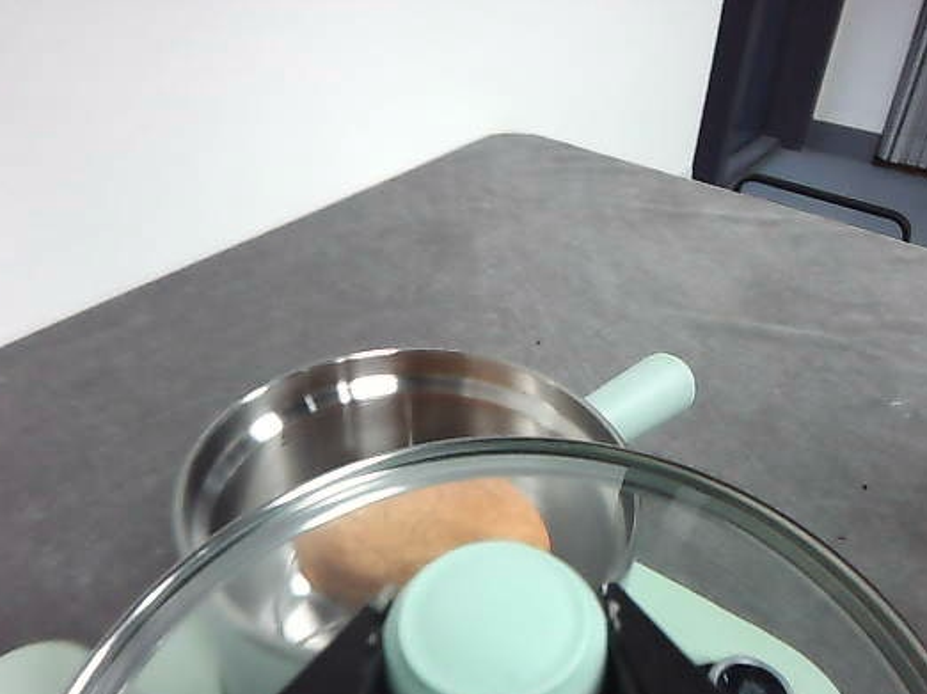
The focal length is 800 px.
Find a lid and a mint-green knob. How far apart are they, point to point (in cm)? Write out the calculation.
Lid: pixel (757, 600), depth ≈ 17.6 cm
Mint-green knob: pixel (496, 627), depth ≈ 10.7 cm
Difference in the image plane ≈ 5.8 cm
Depth difference = 17.6 − 10.7 = 6.9 cm
Total distance = √(difference in the image plane² + depth difference²) = √(5.8² + 6.9²) = 9.0 cm
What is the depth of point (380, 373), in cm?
33.6
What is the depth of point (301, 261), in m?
0.683
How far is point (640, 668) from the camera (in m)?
0.094
